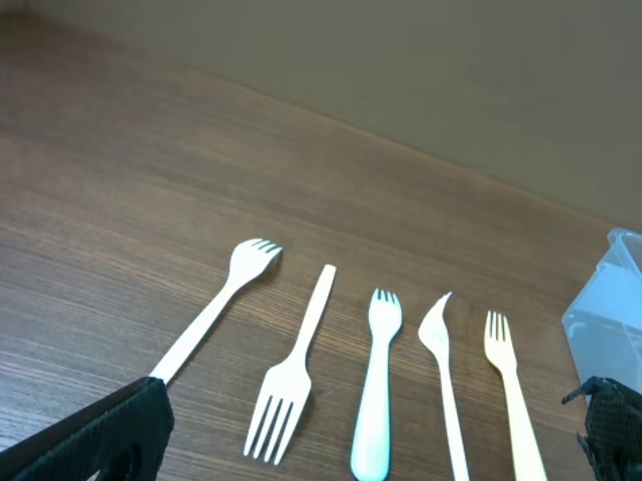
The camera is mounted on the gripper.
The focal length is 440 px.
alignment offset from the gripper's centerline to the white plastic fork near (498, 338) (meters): right by 0.096 and down by 0.155
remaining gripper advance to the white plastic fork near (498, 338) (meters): 0.218
